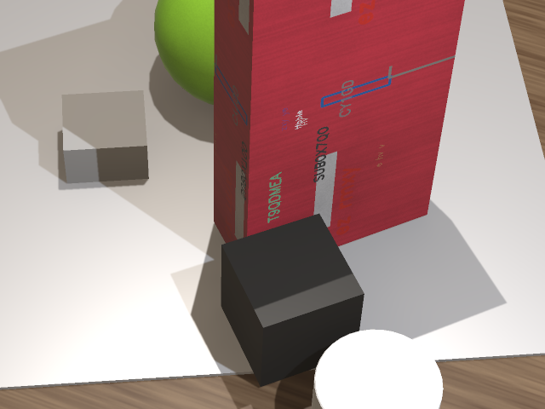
Question: closest to cam between pixel <426, 383> and pixel <499, 158>? Answer in a sentence.
Answer: Of pixel <426, 383> and pixel <499, 158>, nearest the camera position is pixel <426, 383>.

Question: closest to cam between pixel <7, 46> and pixel <281, 388>? Answer in a sentence.
Answer: Of pixel <7, 46> and pixel <281, 388>, nearest the camera position is pixel <281, 388>.

Question: What's the z-distance of the block seen at <105, 136> from the camera? Answer in a sentence.
Answer: From the lens, the block seen at <105, 136> is about 67.3 cm away.

Question: depth of pixel <209, 135>
Answer in a sentence.
Answer: The range from the camera to pixel <209, 135> is 70.5 cm.

